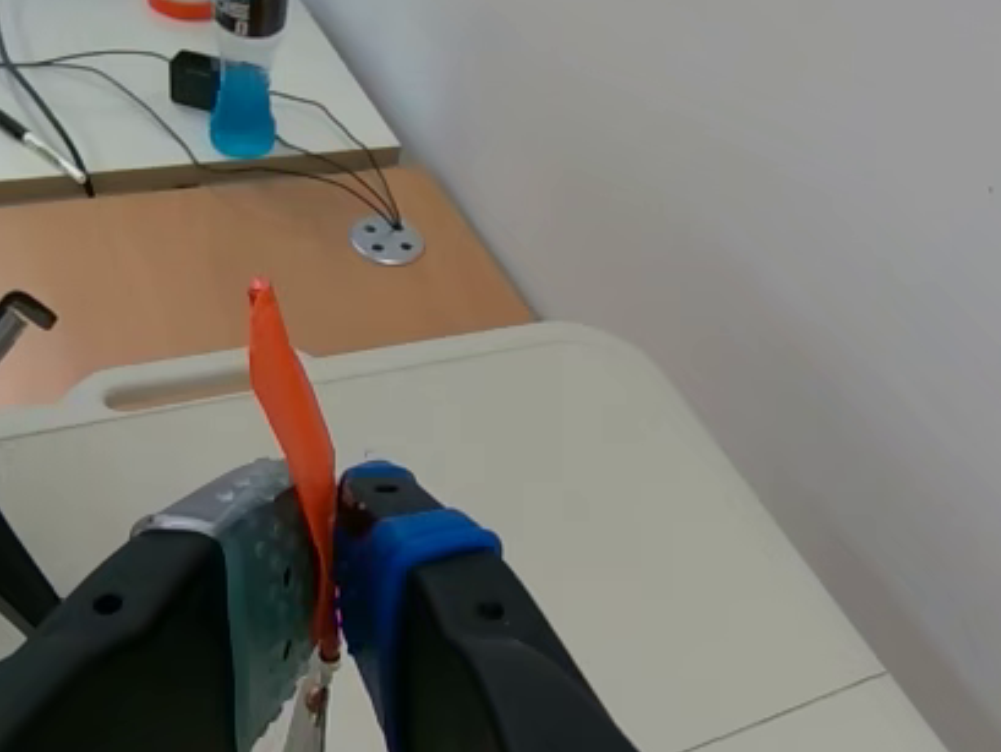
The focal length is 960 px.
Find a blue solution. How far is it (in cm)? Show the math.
Location: (241, 121)
Edge pixels: (243, 64), (243, 157)
Apparent size = 157 - 64 = 93 px
Real size ≈ 9.0 cm
Depth = focal length · real size / apparent size = 960 · 9.0 / 93 = 92.9 cm
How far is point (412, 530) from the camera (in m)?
0.103
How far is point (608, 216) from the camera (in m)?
0.808
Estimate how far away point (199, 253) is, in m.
0.898
